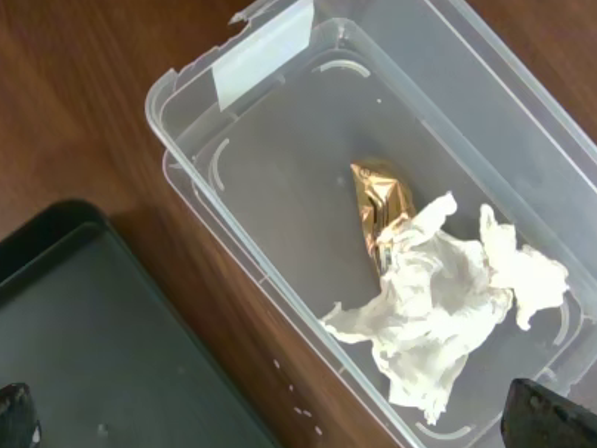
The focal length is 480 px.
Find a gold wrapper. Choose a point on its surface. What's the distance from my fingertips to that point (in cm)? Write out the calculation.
Where the fingertips would meet: at (270, 408), depth ≈ 9.5 cm
Gold wrapper: at (383, 192), depth ≈ 33.3 cm
Ahead = object depth − fingertip depth = 33.3 − 9.5 = 23.8 cm
Right of the fingertips ≈ 7.6 cm
Down from the fingertips ≈ -6.5 cm
Distance = √(ahead² + right² + down²) = √(23.8² + 7.6² + (-6.5)²) = 25.8 cm
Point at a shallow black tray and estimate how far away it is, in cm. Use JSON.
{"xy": [52, 318], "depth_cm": 33.6}
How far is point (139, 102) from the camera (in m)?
0.363
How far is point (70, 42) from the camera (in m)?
0.366
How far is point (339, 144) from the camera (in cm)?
36.7
